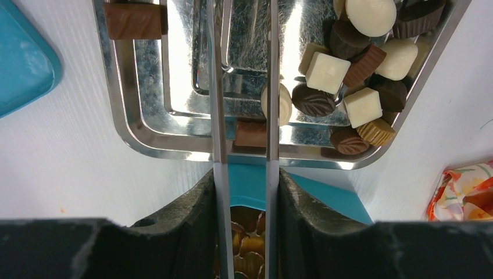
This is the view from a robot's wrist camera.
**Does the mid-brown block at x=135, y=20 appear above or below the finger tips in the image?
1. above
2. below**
1

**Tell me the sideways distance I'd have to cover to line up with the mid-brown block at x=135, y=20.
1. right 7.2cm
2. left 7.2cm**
2

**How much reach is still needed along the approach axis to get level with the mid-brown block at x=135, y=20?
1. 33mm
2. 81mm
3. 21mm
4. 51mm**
2

